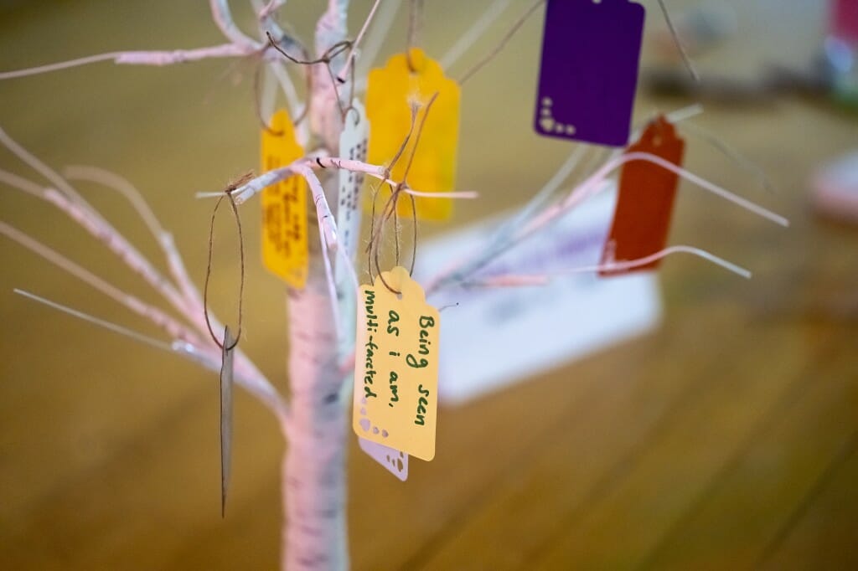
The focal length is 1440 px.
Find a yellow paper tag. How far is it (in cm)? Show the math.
Location: (397, 365)
Edges: (394, 268), (402, 451)
Size in pixels = sqrt((402 - 394)^2 + (451 - 268)^2) = 183 px
Physical size: about 7.9 cm
Distance = focal length * physical size / size in pixels = 1440 * 7.9 / 183 = 62.2 cm
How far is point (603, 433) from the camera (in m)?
1.058
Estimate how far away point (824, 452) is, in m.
1.014
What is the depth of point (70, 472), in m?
0.999
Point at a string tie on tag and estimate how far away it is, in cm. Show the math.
Location: (242, 258)
Edges: (221, 347), (231, 182)
Size in pixels = sqrt((231 - 221)^2 + (347 - 182)^2) = 165 px
Physical size: about 6.9 cm
Distance = focal length * physical size / size in pixels = 1440 * 6.9 / 165 = 60.2 cm
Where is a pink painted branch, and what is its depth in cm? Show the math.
Location: (599, 186)
Edges: (426, 286), (779, 214)
Size in pixels = sqrt((779 - 426)^2 + (286 - 214)^2) = 360 px
Physical size: about 18.1 cm
Distance = focal length * physical size / size in pixels = 1440 * 18.1 / 360 = 72.4 cm
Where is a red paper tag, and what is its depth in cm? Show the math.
Location: (645, 199)
Edges: (622, 273), (666, 120)
Size in pixels = sqrt((666 - 622)^2 + (273 - 120)^2) = 159 px
Physical size: about 8.2 cm
Distance = focal length * physical size / size in pixels = 1440 * 8.2 / 159 = 74.3 cm
